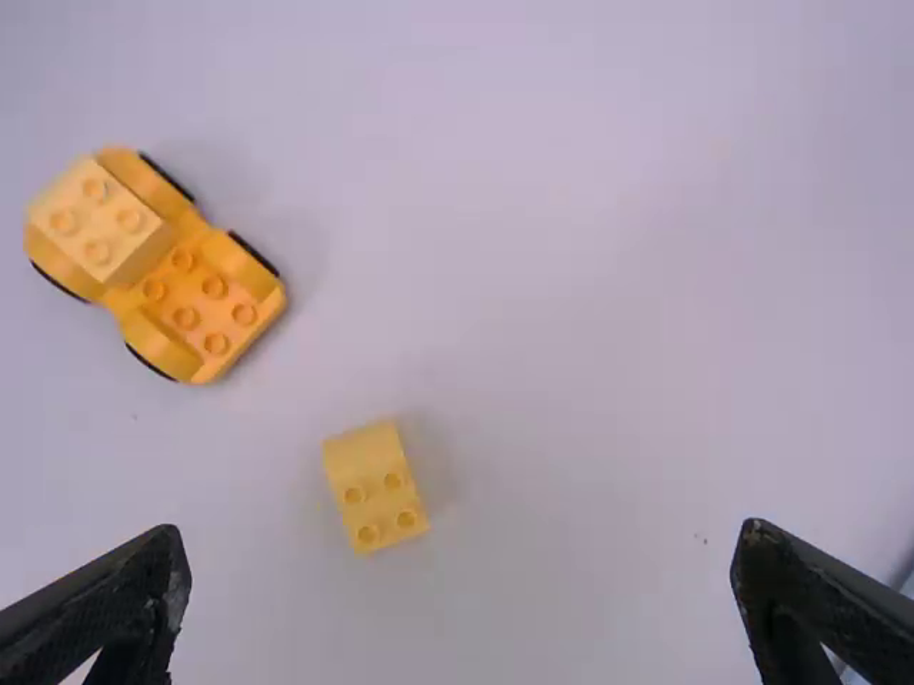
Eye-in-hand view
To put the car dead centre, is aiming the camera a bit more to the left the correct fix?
yes
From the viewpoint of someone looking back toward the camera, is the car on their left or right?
right
